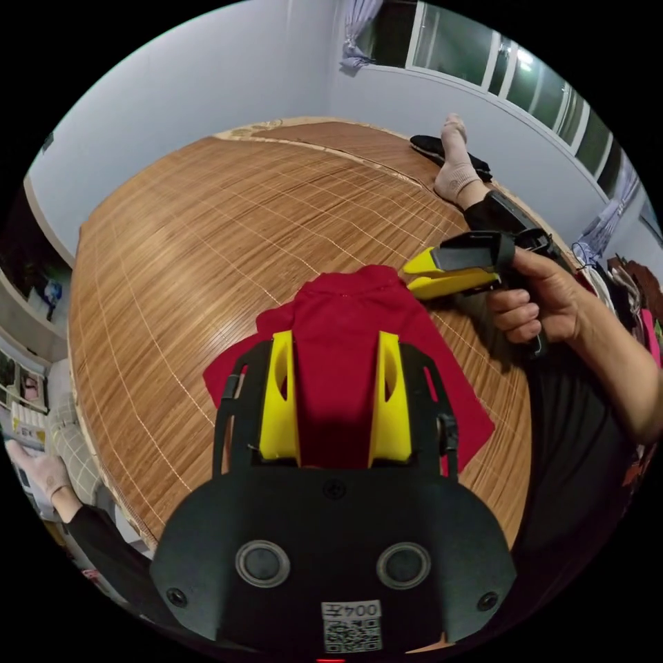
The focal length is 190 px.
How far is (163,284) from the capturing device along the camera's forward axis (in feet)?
0.985

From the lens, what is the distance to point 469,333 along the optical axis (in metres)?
0.327

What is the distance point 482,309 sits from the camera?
357 mm

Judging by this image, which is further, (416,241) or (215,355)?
(416,241)

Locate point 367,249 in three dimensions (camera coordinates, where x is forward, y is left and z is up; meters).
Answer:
(0.375, -0.069, 0.183)

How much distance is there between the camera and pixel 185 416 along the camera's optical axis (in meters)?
0.219

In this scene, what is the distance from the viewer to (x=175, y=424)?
0.694 ft

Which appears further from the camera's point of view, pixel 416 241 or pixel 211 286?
pixel 416 241

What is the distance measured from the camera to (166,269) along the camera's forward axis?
31.5 cm

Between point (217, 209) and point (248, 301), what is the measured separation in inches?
13.71

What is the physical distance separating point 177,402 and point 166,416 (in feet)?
0.101

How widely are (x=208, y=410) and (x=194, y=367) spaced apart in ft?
0.232

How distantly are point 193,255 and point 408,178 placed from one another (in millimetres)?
771

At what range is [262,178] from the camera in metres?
0.482

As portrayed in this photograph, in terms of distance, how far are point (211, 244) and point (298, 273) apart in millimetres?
224

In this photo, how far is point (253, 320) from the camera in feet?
0.951

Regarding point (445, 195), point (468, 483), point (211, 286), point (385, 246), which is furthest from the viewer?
point (445, 195)

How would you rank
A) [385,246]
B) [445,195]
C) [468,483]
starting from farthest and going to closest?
[445,195], [385,246], [468,483]

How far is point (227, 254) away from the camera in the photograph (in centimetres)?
34.1

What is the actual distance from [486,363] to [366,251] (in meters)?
0.327

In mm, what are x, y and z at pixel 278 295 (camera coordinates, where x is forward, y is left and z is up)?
(312, 92, 71)

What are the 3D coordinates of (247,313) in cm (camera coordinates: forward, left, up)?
(29.3, 13.8, 3.9)

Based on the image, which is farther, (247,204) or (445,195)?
(445,195)
